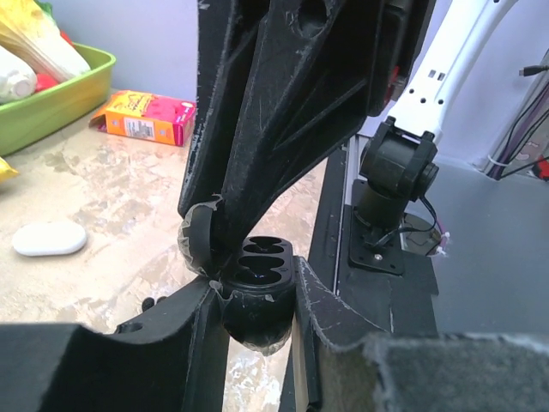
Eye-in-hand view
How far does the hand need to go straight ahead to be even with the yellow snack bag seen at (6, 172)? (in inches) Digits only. 8.6
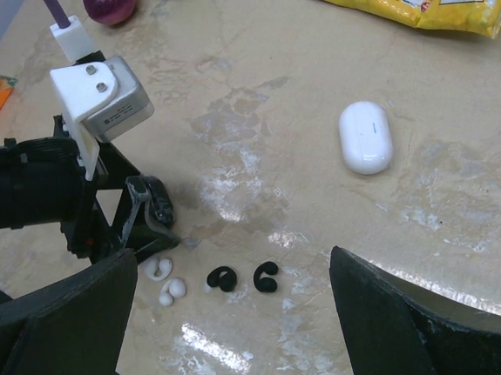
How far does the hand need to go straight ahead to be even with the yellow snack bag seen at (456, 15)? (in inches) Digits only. 8.5
